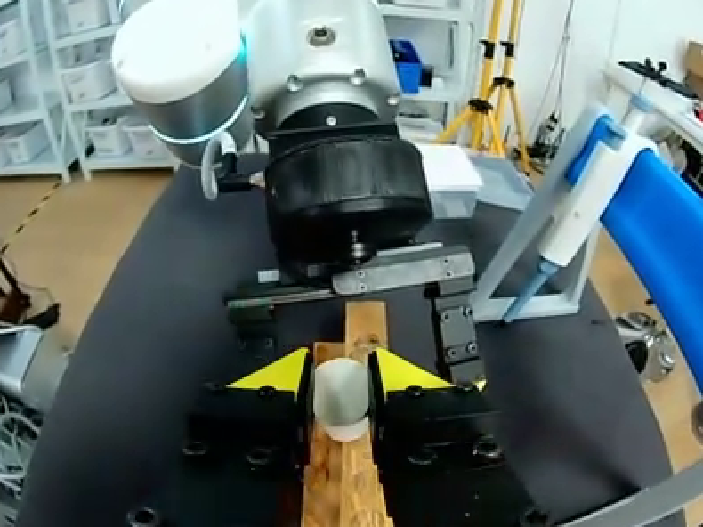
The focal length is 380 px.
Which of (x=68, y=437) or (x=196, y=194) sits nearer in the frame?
(x=68, y=437)

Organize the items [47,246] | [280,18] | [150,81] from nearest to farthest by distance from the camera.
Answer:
[280,18] < [150,81] < [47,246]

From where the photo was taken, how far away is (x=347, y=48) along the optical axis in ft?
0.589

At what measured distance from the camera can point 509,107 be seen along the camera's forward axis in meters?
2.172

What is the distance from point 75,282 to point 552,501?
188.3 centimetres

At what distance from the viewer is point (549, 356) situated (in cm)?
38.8

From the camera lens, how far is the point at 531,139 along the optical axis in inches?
93.51

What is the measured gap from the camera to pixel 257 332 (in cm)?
19.2

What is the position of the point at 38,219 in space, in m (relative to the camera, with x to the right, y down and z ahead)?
(-1.937, -0.197, 1.716)

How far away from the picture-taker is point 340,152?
0.127 m

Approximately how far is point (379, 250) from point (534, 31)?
2474 millimetres

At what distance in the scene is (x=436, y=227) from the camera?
55.9 cm

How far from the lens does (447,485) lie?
0.212 feet

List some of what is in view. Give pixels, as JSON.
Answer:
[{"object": "white stopper", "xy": [340, 401]}]

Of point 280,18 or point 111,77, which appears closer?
point 280,18

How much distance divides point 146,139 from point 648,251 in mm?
2236

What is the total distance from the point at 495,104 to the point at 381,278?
2.099m

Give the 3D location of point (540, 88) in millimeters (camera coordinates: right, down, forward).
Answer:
(1298, -1148, 2112)
